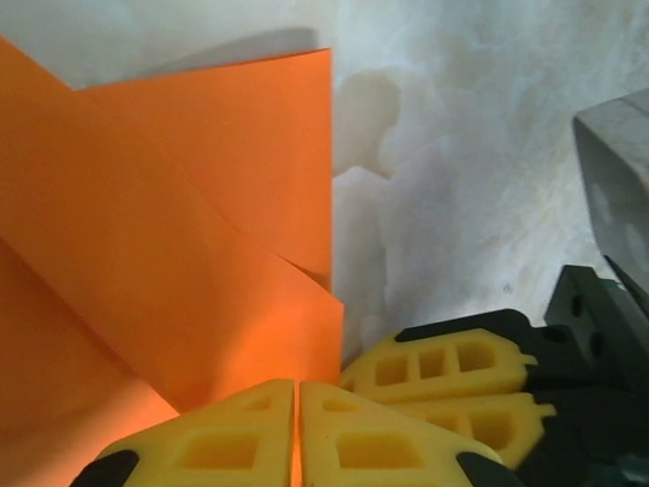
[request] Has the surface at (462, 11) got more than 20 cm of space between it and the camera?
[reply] no
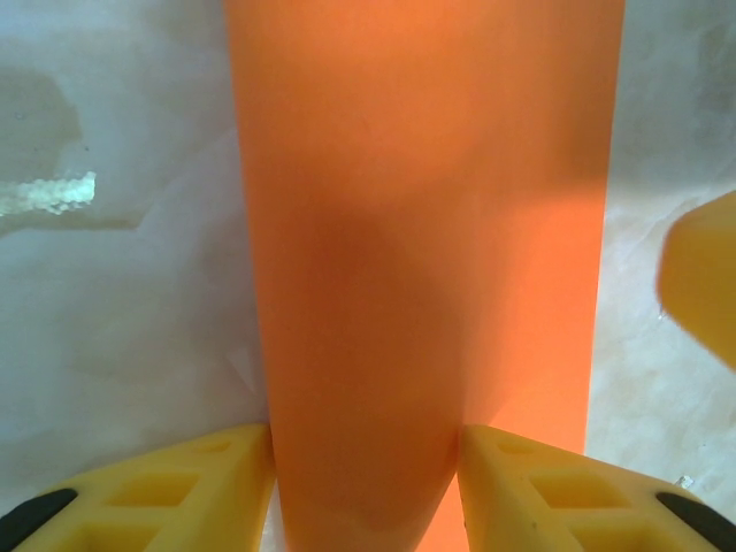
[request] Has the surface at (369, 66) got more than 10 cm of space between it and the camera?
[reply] no
